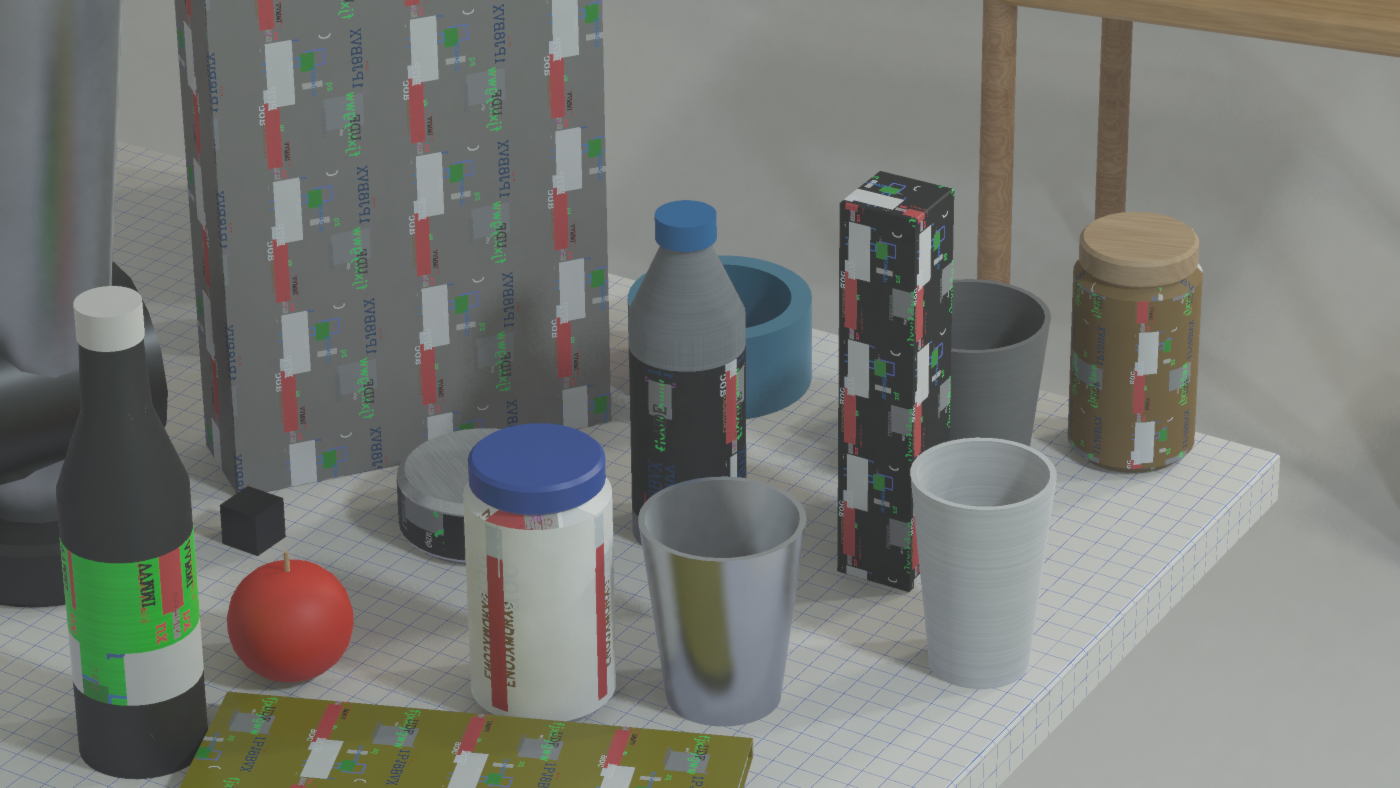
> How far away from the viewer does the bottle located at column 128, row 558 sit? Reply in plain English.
Close to 1.99 m.
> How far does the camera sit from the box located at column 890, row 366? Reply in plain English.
I'd estimate 2.13 m.
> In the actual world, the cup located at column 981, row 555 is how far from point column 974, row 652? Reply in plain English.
It's about 0.06 m.
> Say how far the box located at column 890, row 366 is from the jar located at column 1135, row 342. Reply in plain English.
They're about 0.17 m apart.
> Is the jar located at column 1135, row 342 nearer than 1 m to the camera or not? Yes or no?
no
